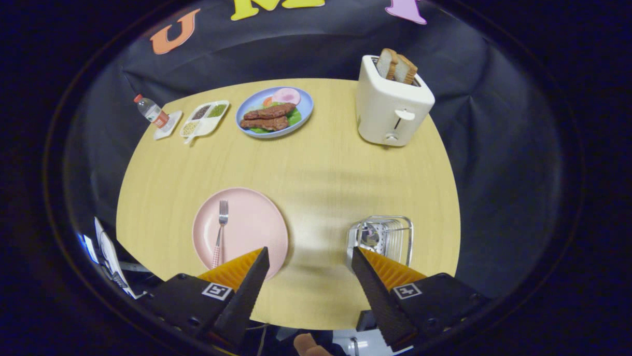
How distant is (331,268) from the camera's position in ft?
0.84

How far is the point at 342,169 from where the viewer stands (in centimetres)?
34.4

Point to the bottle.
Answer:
[151,111]

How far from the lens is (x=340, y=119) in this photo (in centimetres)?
40.4

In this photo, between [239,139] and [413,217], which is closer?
[413,217]

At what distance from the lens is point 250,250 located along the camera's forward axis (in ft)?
0.87

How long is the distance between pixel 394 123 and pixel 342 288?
0.36 metres

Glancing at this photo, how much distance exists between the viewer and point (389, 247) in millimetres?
259

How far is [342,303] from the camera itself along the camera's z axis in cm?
22.0

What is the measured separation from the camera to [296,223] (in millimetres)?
295

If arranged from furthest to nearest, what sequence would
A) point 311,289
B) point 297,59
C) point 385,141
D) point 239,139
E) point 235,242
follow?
point 297,59 → point 239,139 → point 385,141 → point 235,242 → point 311,289

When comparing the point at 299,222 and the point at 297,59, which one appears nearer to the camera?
the point at 299,222

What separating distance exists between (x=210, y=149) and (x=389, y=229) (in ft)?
1.53

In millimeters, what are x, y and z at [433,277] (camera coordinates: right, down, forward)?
(69, 67, 61)

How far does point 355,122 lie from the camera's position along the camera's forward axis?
398 millimetres

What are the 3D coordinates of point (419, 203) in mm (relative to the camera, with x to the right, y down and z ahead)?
(219, 60, 302)

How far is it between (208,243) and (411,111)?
1.585 feet

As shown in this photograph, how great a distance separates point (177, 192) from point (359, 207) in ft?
1.44
